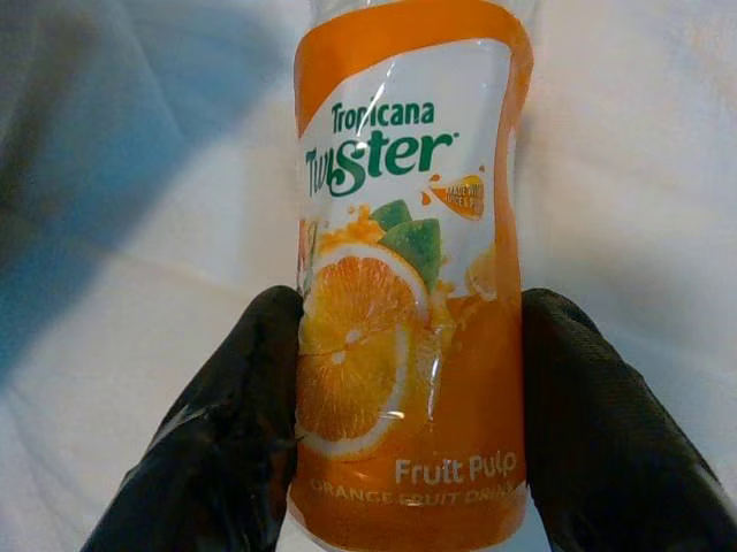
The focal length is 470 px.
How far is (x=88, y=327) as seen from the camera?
0.149 meters

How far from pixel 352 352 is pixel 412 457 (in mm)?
19

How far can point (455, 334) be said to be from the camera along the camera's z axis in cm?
7.6

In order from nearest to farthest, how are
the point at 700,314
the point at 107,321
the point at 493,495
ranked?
1. the point at 493,495
2. the point at 700,314
3. the point at 107,321

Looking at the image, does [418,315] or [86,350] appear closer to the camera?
[418,315]

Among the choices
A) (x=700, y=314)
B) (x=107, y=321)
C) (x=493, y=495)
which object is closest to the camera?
(x=493, y=495)

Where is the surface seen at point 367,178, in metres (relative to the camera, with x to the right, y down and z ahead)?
(0.000, -0.016, 0.083)

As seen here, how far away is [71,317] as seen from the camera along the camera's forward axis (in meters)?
0.151

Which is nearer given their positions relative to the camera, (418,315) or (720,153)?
(418,315)

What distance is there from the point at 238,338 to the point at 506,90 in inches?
2.53

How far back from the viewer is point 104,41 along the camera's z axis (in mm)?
161

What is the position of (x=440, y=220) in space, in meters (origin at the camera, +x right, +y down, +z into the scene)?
(0.012, -0.009, 0.079)

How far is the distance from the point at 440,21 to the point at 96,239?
5.00 inches

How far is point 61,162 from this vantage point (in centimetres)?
15.8

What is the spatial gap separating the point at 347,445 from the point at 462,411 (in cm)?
1.9

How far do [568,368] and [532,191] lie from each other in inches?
2.67

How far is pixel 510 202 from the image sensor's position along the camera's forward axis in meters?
0.088

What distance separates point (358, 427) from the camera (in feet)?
0.243

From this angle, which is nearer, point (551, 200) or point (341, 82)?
point (341, 82)

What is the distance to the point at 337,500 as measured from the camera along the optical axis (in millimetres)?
74

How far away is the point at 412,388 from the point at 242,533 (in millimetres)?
31

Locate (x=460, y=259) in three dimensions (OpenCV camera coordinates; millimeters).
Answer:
(16, -2, 79)

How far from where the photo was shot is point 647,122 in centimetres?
12.5
